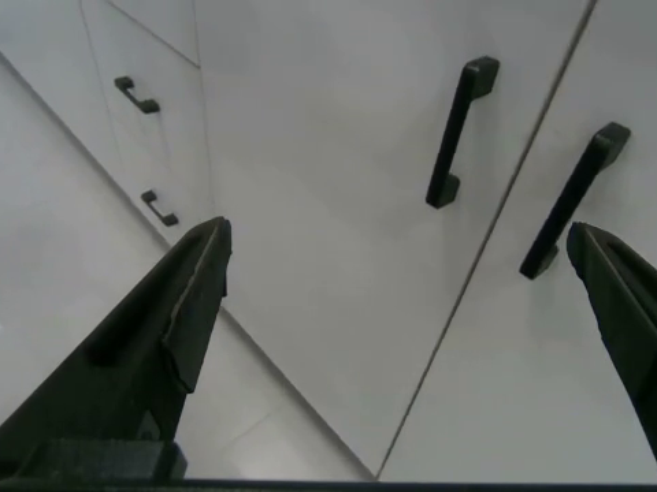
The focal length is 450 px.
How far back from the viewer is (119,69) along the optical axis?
70.2 cm

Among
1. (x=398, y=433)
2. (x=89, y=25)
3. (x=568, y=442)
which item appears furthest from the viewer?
(x=89, y=25)

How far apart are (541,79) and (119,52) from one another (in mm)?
639

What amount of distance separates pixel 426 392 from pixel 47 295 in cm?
80.0

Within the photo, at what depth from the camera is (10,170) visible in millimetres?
1170

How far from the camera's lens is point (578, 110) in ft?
0.69

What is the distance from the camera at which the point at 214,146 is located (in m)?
0.55

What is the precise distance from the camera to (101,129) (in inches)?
36.66

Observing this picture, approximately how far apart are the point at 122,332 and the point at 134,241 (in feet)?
3.34

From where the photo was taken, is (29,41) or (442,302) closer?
(442,302)

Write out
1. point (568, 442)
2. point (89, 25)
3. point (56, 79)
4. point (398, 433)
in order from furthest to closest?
1. point (56, 79)
2. point (89, 25)
3. point (398, 433)
4. point (568, 442)

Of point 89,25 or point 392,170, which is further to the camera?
point 89,25

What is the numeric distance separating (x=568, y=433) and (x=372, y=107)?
26.9 centimetres

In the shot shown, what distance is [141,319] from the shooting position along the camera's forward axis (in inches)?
3.52

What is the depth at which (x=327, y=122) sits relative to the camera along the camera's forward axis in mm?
361

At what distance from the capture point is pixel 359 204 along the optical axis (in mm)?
377

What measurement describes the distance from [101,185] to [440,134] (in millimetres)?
1085

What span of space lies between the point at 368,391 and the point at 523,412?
0.21 meters

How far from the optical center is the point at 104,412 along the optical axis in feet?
0.23

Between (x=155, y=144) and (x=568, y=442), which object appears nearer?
(x=568, y=442)

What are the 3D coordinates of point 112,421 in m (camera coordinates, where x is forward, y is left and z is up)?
(0.071, 0.033, -0.027)

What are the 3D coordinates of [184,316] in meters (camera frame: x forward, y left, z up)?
(0.094, 0.029, -0.014)

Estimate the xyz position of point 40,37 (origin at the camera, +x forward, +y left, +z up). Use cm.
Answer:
(98.4, 60.2, 43.9)
